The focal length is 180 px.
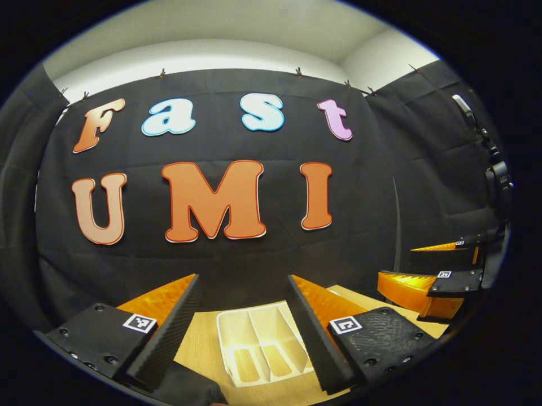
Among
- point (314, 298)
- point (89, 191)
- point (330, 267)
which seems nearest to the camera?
point (314, 298)

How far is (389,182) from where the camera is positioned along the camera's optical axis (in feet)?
2.554

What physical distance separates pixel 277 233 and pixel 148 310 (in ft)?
1.849

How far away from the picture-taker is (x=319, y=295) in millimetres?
98

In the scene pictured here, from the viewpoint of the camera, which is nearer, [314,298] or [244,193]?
[314,298]

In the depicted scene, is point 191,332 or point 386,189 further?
point 386,189

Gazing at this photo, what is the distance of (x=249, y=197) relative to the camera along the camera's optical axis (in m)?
0.578

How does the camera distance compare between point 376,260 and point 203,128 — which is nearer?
point 203,128

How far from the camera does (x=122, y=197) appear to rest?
0.452m

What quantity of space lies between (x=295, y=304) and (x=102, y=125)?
86.5cm

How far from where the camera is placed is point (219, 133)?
56.8cm

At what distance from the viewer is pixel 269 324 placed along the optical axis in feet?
1.223

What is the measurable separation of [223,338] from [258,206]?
1.517 feet

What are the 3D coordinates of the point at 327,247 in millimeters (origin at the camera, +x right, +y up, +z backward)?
(230, -197, -681)

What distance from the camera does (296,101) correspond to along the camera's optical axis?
66.4 cm

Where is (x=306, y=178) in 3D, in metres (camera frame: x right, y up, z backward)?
(0.132, 0.102, -0.654)

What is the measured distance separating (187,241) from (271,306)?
1.115 feet

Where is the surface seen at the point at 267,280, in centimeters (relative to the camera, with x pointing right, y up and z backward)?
(-0.5, -32.7, -61.7)

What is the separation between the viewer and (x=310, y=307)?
85mm

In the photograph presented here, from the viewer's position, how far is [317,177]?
65.9cm

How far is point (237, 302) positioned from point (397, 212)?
891 millimetres

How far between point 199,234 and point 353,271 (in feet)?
2.239

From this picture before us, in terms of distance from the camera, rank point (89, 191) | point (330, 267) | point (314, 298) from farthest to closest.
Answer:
1. point (330, 267)
2. point (89, 191)
3. point (314, 298)
